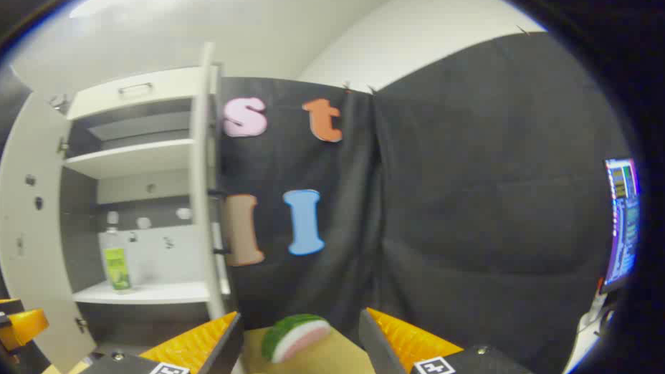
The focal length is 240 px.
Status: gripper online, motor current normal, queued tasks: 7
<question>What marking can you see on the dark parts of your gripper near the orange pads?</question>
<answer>There are small square black-and-white markers on them.</answer>
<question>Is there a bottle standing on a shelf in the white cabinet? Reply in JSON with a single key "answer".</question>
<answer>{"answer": "yes"}</answer>
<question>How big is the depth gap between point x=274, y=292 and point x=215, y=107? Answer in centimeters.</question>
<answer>32.5 cm</answer>
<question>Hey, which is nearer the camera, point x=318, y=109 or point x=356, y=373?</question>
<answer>Point x=356, y=373</answer>
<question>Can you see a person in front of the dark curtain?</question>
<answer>No, nobody is there.</answer>
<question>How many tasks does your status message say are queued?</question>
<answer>The status message says 7 tasks are queued.</answer>
